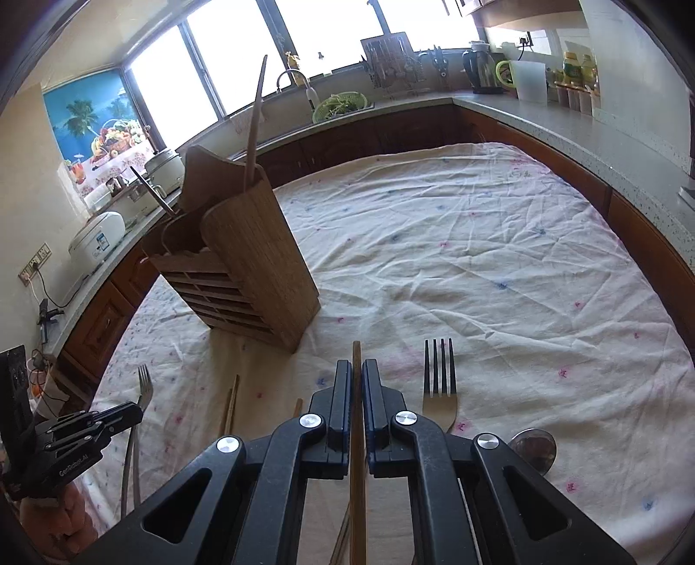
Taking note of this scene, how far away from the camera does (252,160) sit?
161mm

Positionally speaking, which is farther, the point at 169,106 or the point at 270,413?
the point at 169,106

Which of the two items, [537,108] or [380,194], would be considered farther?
[537,108]

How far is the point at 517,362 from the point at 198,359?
306 mm

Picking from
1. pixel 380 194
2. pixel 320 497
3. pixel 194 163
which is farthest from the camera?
pixel 380 194

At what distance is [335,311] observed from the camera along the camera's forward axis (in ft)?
0.814

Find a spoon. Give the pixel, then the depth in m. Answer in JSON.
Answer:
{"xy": [533, 450], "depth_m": 0.105}

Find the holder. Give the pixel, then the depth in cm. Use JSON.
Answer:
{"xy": [247, 270], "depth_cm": 17.6}

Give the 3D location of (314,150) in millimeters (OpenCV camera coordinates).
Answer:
(-176, -675, 1080)

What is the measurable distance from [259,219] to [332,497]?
194 mm

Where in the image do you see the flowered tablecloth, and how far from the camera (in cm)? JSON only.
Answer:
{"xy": [478, 260], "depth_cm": 23.5}

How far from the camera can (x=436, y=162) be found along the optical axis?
1.335 ft

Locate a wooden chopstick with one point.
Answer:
(356, 350)

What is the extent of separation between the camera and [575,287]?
0.174 metres

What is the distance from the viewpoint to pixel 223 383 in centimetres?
22.5

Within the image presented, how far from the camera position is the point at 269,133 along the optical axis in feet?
4.778

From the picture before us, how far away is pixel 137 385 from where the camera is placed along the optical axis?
10.19 inches

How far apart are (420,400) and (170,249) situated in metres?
0.222

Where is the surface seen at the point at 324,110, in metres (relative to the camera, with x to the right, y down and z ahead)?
(-0.156, -1.009, 1.177)

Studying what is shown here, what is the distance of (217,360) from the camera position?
0.249 metres

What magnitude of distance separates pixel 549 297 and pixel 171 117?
258.0cm
